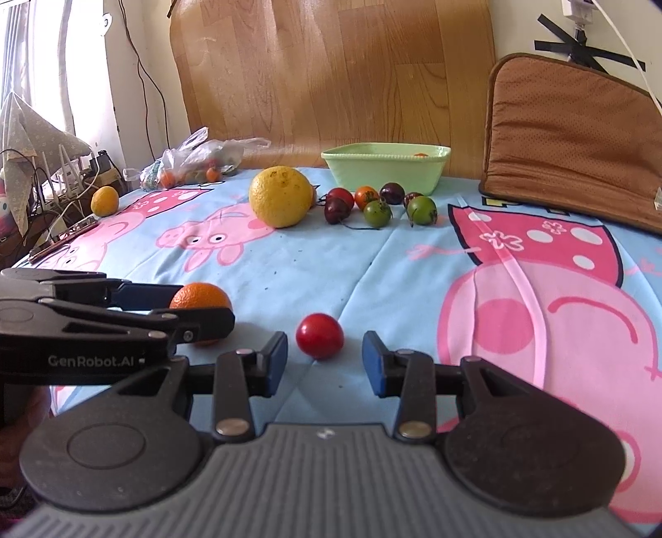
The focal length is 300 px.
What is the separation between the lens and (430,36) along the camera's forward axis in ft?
1.241

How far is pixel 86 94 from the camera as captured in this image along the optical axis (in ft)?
2.216

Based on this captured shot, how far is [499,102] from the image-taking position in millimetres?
389

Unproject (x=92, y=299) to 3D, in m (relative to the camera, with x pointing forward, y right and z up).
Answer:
(0.151, -0.141, -0.021)

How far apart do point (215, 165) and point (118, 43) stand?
57.8 centimetres

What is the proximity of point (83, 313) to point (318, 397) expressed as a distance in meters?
0.116

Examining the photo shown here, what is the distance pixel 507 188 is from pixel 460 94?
0.644 feet

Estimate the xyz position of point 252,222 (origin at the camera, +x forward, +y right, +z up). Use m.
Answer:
(0.349, -0.081, 0.050)

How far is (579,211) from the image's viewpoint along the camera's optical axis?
27.7 cm

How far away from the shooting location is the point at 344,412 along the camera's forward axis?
0.135m

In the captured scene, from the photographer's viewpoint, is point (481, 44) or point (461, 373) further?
point (481, 44)

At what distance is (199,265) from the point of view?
0.899 ft

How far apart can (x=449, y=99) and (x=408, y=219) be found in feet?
0.997

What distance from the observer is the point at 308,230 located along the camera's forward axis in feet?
1.015

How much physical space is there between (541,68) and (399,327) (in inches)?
18.92

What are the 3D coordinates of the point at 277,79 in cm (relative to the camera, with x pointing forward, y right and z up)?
(56.1, -9.3, 39.2)

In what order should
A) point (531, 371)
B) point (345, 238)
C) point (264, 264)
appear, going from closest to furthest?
point (531, 371) < point (264, 264) < point (345, 238)

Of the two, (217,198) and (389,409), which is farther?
(217,198)

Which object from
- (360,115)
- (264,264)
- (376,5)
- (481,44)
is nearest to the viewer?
(264,264)

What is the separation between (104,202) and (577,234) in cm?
74.6

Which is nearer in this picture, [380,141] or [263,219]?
[263,219]

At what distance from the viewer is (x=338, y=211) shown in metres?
0.307

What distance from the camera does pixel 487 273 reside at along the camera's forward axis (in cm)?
20.8
